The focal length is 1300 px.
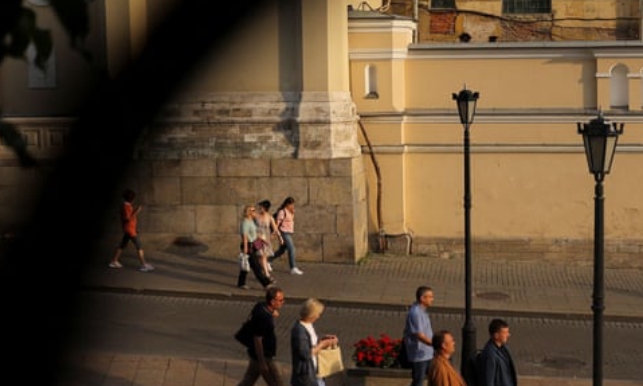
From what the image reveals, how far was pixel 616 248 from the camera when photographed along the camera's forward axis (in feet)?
89.4

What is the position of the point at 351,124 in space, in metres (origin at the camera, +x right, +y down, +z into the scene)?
(0.60, -1.38, 26.27)

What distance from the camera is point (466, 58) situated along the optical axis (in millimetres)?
27656

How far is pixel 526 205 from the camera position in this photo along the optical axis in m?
27.5

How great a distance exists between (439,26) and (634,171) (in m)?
18.0

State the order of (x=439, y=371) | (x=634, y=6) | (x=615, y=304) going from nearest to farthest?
(x=439, y=371)
(x=615, y=304)
(x=634, y=6)

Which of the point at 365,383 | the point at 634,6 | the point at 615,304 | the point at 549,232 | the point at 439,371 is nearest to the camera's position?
the point at 439,371

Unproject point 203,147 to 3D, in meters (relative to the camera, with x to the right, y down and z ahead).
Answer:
(-2.31, -0.89, 25.62)

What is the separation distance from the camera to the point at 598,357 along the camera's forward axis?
10600 mm

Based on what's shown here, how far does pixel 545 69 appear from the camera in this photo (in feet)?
90.2

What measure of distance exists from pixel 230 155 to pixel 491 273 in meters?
5.75

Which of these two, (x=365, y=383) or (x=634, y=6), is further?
(x=634, y=6)

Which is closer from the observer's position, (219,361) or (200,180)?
(219,361)

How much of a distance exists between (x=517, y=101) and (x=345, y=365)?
11.5 metres

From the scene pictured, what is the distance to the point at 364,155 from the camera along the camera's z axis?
2780 cm

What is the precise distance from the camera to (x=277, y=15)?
1010 inches

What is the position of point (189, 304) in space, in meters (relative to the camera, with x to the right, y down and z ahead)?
(-2.23, 1.89, 22.04)

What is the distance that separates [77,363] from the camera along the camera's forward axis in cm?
1695

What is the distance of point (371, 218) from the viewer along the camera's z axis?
27.8m

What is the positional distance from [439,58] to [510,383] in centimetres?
1630

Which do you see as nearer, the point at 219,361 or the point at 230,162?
the point at 219,361

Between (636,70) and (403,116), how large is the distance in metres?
4.99

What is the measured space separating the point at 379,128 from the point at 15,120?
7.81 m
